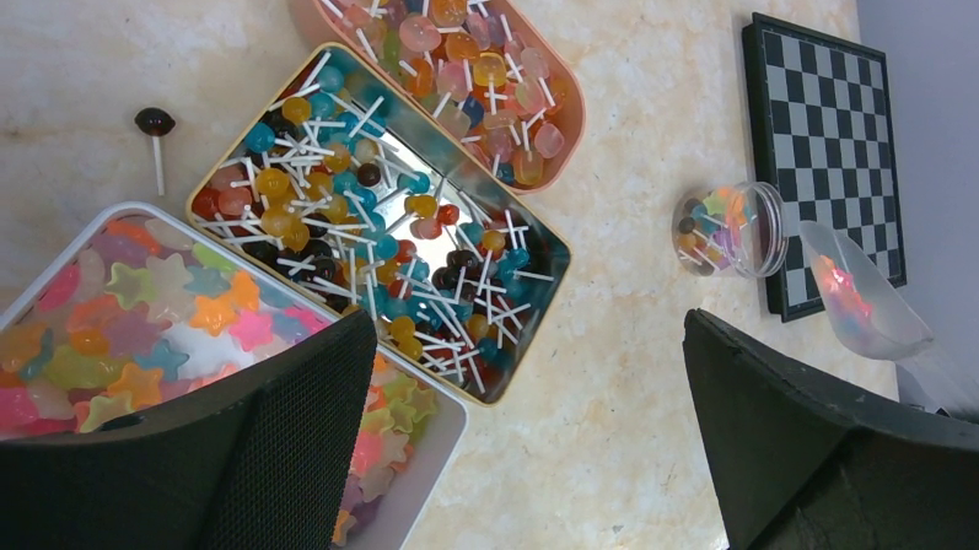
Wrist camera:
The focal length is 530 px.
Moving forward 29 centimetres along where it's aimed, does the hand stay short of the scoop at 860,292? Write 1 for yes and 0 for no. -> 0
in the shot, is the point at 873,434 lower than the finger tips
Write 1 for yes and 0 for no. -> 1.
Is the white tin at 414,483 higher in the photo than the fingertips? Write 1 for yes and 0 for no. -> 0.
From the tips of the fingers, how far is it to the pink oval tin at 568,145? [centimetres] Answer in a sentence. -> The pink oval tin at 568,145 is located 23.3 centimetres from the end effector's fingertips.
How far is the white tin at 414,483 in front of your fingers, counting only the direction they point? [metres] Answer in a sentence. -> Along the gripper's pointing direction, the white tin at 414,483 lies ahead of the fingertips by 0.008 metres.
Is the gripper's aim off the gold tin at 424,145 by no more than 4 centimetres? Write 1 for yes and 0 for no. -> 0
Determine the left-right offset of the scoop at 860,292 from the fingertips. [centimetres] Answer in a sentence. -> The sideways correction needed to align the end effector with the scoop at 860,292 is 24.8 centimetres right.
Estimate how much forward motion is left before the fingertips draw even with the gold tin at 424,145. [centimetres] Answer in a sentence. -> The forward distance from the fingertips along the approach axis to the gold tin at 424,145 is 17.1 centimetres.
